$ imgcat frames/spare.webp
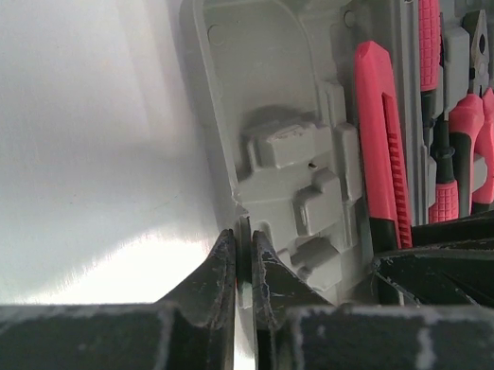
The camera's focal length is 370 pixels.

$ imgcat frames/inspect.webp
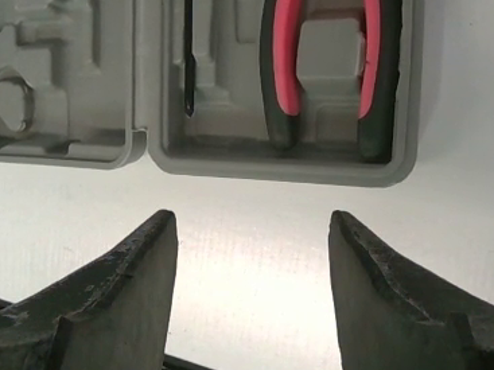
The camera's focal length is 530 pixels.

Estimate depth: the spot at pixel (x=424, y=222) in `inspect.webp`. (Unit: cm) Somewhere near 22.4cm.
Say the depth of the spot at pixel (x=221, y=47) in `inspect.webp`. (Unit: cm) Estimated at 24.0cm.
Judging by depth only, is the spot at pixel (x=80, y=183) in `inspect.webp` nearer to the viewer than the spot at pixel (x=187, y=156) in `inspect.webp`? No
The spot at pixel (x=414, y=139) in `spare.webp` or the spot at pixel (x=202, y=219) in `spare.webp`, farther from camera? The spot at pixel (x=414, y=139) in `spare.webp`, I'd say.
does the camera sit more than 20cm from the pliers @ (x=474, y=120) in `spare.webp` Yes
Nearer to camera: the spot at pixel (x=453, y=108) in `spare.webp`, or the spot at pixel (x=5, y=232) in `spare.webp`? The nearer one is the spot at pixel (x=5, y=232) in `spare.webp`.
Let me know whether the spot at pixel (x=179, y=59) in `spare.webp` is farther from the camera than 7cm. Yes
